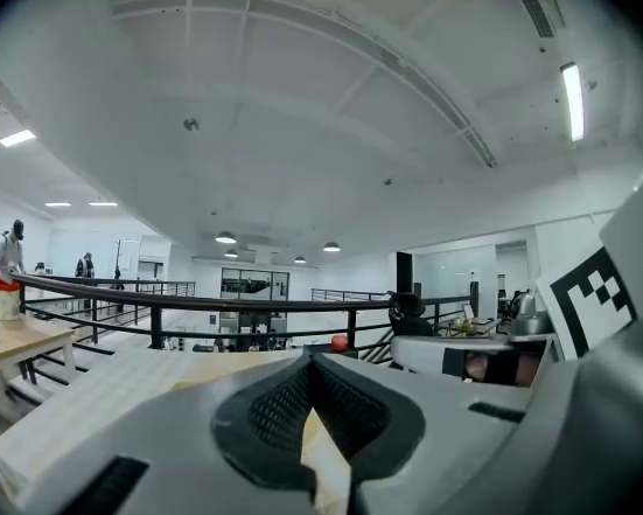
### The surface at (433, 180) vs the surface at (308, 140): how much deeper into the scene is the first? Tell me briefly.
0.80 meters farther.

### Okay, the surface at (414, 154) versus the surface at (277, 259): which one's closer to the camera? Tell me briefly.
The surface at (414, 154) is nearer the lens.

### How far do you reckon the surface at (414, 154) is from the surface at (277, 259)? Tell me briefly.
That's roughly 6.31 meters.

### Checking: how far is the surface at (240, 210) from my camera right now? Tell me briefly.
It's roughly 4.70 meters from the lens.

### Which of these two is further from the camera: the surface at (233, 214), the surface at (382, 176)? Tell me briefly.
The surface at (233, 214) is farther.

